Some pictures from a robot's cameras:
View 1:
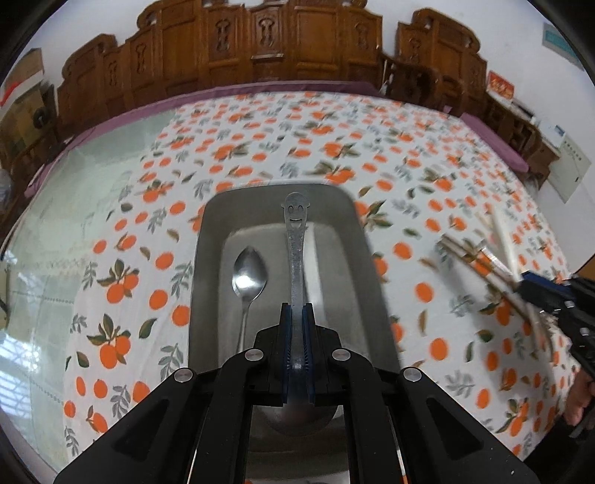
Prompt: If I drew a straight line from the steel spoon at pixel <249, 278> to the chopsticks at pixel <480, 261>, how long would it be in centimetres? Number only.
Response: 26.7

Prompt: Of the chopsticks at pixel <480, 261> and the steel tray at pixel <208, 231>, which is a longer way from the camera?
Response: chopsticks

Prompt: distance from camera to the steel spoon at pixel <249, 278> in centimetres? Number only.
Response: 18.5

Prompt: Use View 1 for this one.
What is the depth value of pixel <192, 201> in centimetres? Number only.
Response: 25.3

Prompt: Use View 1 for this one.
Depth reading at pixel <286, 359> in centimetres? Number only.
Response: 8.1

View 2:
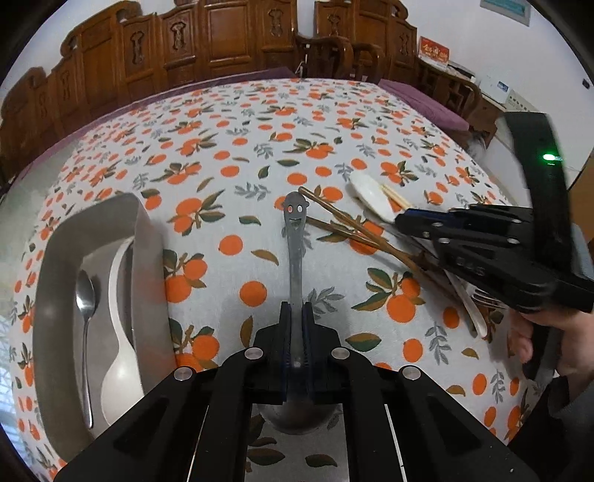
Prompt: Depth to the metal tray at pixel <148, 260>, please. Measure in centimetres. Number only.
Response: 14.2

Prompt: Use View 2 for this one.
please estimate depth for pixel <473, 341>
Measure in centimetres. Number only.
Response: 15.2

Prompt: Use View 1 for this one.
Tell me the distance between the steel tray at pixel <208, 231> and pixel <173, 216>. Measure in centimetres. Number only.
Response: 10.4

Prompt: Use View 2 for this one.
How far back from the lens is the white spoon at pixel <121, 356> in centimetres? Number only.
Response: 12.0

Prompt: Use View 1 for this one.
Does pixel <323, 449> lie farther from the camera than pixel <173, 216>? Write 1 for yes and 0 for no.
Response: 0

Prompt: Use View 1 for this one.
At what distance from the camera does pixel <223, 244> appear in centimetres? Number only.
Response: 21.5

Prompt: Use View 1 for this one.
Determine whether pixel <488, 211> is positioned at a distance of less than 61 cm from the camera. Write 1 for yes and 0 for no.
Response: 1

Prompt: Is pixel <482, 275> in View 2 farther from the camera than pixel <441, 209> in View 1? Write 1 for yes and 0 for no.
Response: 0

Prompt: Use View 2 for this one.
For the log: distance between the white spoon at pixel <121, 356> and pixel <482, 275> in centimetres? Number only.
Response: 24.8

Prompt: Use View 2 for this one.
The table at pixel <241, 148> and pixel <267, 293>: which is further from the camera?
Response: table at pixel <241, 148>

